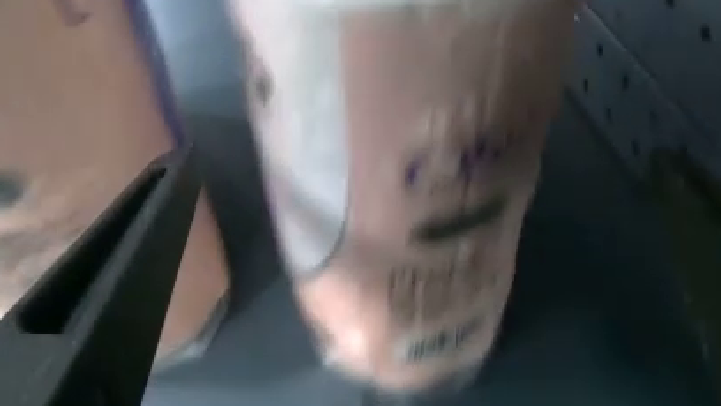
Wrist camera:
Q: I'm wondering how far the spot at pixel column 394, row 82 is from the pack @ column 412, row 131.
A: ~0.015 m.
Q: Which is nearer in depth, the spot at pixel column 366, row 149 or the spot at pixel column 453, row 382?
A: The spot at pixel column 366, row 149.
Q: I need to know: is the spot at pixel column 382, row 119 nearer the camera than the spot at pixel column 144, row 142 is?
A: Yes.
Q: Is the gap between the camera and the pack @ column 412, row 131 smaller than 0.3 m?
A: Yes.
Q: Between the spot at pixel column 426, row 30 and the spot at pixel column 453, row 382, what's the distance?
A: ~0.173 m.
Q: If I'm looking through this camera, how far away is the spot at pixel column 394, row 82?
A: ~0.115 m.
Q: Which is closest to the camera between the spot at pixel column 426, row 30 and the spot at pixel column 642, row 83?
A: The spot at pixel column 426, row 30.
